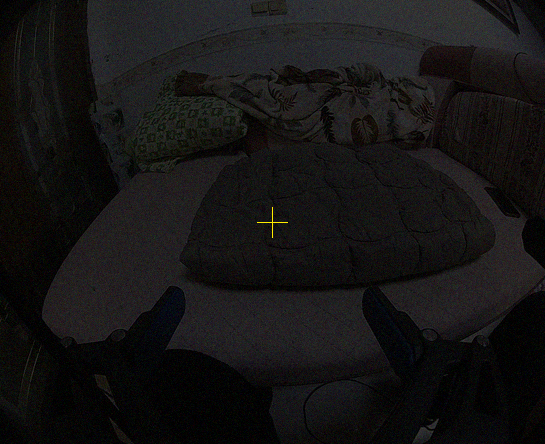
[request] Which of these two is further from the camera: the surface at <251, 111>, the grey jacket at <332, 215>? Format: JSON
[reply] {"estimate": "surface at <251, 111>"}
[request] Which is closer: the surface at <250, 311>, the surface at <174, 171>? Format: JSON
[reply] {"estimate": "surface at <250, 311>"}
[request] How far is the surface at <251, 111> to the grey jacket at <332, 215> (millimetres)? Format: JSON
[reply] {"estimate_mm": 594}
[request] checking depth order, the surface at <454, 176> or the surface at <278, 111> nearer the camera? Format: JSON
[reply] {"estimate": "surface at <454, 176>"}
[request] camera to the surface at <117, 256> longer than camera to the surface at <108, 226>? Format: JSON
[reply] {"estimate": false}
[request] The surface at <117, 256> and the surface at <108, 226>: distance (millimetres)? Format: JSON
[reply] {"estimate_mm": 197}
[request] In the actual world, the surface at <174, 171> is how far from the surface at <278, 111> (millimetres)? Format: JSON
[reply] {"estimate_mm": 452}
